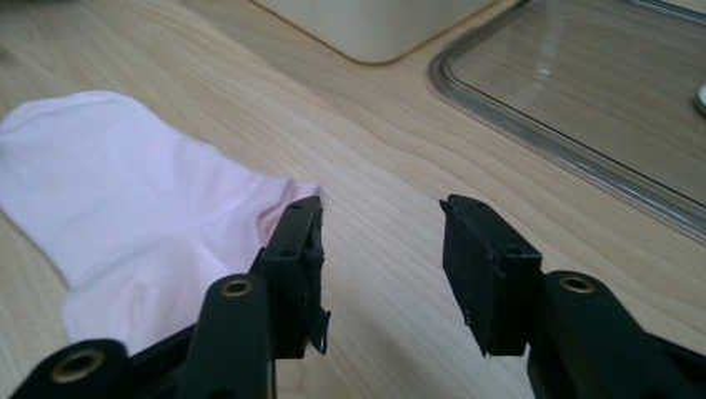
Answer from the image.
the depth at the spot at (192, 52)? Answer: 25.0 cm
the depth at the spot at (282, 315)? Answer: 7.3 cm
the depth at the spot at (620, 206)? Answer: 16.8 cm
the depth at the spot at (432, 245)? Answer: 15.8 cm
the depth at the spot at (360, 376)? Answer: 12.7 cm
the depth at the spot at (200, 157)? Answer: 18.8 cm
